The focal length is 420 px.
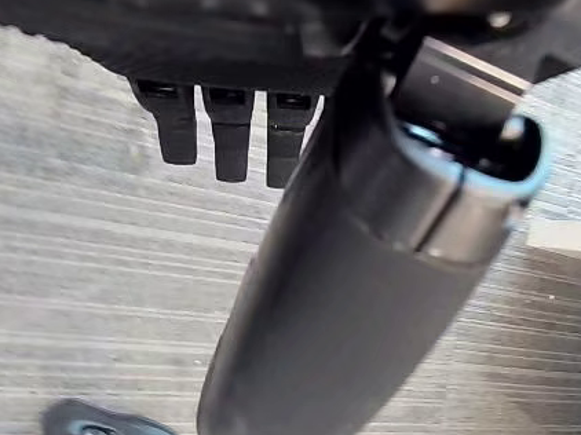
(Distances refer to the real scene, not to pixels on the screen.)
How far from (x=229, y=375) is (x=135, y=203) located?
569 mm

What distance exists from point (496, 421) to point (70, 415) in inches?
29.98

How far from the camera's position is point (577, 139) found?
0.890 meters

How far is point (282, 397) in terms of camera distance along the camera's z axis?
0.078m

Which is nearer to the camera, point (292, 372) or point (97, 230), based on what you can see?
point (292, 372)

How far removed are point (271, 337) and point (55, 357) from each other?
63.5 centimetres

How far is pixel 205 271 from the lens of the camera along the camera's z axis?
64.9cm

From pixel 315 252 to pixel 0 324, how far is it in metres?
0.655

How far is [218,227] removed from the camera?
650 mm

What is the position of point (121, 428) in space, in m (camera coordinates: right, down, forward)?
(-0.230, 0.287, 0.599)

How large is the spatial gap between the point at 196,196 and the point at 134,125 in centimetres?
13.4

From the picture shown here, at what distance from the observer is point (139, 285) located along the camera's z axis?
2.038 feet

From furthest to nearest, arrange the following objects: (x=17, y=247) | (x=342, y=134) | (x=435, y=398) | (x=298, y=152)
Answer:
(x=435, y=398)
(x=17, y=247)
(x=298, y=152)
(x=342, y=134)

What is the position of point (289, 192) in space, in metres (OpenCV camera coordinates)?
(0.000, -0.005, 0.073)

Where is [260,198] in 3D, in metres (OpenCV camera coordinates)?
(-0.048, -0.031, 0.670)

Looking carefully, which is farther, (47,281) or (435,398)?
(435,398)

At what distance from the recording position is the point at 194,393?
656 millimetres

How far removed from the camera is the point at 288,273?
6.9 cm

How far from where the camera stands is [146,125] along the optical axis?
610 millimetres

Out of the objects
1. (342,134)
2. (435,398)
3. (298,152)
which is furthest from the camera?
(435,398)

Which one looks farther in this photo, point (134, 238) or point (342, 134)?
point (134, 238)

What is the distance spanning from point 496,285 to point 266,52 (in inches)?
35.07

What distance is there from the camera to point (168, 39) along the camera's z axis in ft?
0.196
